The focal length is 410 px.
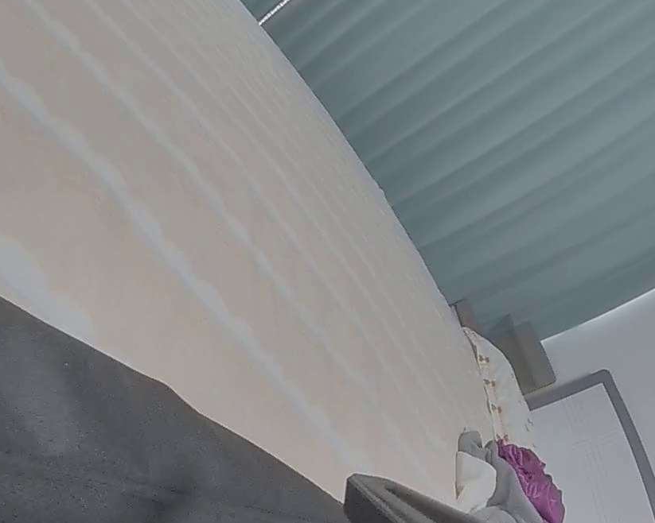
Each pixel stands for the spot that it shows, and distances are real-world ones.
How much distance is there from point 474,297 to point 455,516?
1.853m

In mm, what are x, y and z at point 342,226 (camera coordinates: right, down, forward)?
(20, -46, 561)

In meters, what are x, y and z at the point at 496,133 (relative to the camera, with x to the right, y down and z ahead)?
(0.595, -0.428, 1.449)

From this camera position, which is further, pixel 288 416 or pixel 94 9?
pixel 94 9

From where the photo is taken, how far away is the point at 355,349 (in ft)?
1.266

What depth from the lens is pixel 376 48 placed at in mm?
1305

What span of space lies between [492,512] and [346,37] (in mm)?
1283

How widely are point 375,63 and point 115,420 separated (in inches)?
55.48

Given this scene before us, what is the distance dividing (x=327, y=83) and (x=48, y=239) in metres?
1.352

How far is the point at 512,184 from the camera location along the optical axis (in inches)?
60.86

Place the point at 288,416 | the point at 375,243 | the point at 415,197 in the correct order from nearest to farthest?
the point at 288,416 < the point at 375,243 < the point at 415,197

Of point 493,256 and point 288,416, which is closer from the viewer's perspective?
point 288,416

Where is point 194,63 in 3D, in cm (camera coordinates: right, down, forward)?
(-12.2, -20.5, 38.8)

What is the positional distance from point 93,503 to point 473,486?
556mm

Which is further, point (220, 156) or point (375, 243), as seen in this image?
point (375, 243)

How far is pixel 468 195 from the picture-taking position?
156.8 centimetres

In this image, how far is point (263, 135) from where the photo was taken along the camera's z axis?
45.2 centimetres

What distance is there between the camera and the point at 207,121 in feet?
1.092

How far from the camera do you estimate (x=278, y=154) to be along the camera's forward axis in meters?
0.468

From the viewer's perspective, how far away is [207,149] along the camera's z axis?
0.989 ft

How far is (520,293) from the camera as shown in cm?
181.5

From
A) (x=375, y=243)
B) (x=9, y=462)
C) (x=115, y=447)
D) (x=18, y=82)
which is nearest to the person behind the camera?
(x=9, y=462)

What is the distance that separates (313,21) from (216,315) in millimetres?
1302
